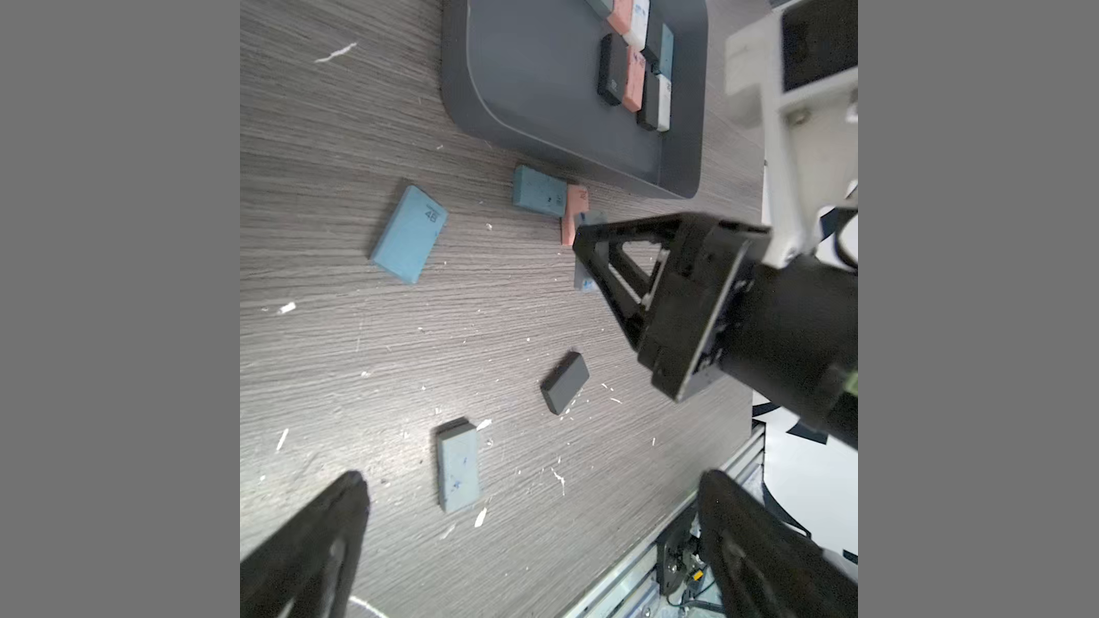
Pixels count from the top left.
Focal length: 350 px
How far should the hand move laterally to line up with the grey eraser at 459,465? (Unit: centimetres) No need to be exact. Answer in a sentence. The arm's lateral step to align the jaws with the grey eraser at 459,465 is 4 cm left.
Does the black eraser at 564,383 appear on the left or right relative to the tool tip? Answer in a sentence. To center on the black eraser at 564,383, the arm must translate right.
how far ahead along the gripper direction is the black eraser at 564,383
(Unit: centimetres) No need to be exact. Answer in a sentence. In the pointing direction, the distance still to close between the jaws and the black eraser at 564,383 is 15 cm.
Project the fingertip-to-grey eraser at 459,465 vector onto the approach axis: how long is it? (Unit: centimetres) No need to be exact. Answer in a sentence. Moving straight along its axis, the tool tip reaches the level of the grey eraser at 459,465 after 8 cm.
